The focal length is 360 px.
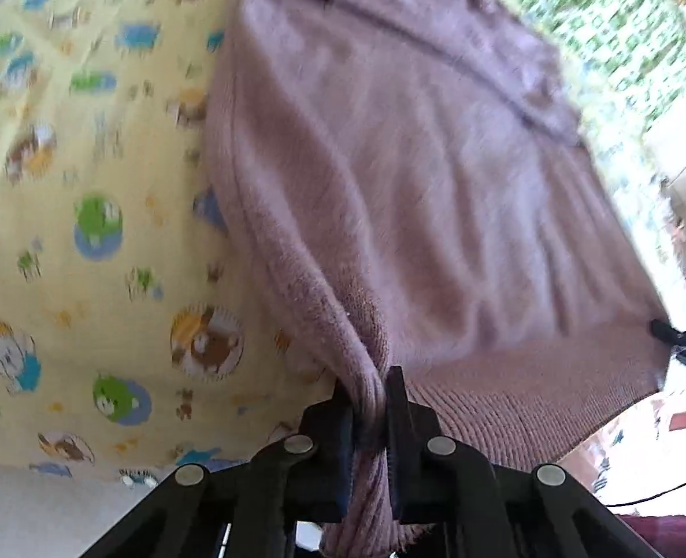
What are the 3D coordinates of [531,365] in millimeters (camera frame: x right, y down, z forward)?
(97, 45, 162)

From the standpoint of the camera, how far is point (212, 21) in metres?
0.152

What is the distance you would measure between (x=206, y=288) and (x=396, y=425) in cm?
8.2

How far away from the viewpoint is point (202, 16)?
153 mm

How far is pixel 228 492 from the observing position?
63 millimetres

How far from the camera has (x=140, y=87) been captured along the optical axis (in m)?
0.129

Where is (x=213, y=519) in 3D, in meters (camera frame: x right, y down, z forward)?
(-0.028, 0.049, 0.058)

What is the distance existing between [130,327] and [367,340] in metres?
0.085

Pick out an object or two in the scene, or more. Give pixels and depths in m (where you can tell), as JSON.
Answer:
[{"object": "yellow cartoon-animal blanket", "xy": [58, 184]}, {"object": "mauve knitted sweater", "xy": [404, 156], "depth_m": 0.181}]

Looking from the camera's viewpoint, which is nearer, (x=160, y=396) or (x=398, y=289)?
(x=160, y=396)

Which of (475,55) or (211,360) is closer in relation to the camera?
(211,360)

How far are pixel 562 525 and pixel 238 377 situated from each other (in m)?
0.111

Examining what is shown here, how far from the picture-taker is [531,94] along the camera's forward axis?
34.2 cm

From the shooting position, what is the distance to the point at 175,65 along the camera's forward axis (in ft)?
0.454

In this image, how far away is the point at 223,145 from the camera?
12.5cm

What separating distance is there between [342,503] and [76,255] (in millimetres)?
125

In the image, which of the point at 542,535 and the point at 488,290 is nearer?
the point at 542,535

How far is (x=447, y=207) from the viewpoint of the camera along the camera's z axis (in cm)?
18.4
